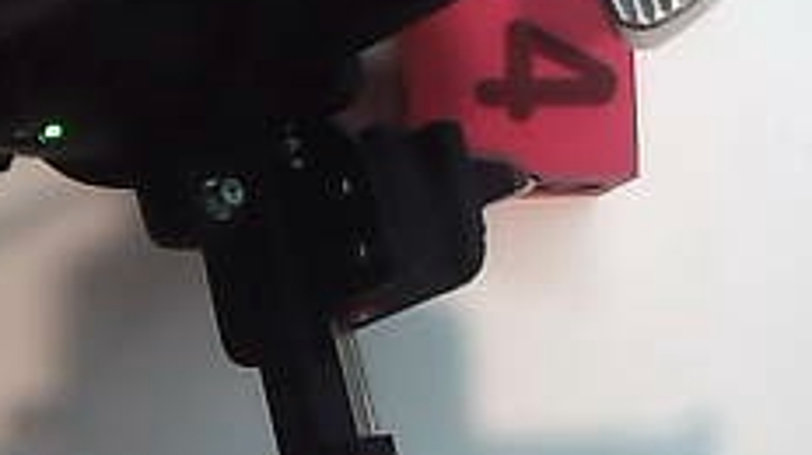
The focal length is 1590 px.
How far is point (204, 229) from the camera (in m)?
0.267
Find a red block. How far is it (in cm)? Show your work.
Position in the image: (530, 64)
Edges: (404, 77), (631, 77)
Size in pixels = 631 - 404 = 227 px
Physical size ≈ 5.1 cm
Depth = focal length · physical size / size in pixels = 1590 · 5.1 / 227 = 35.7 cm
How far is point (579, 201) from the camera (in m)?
0.401
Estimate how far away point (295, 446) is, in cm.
26.6
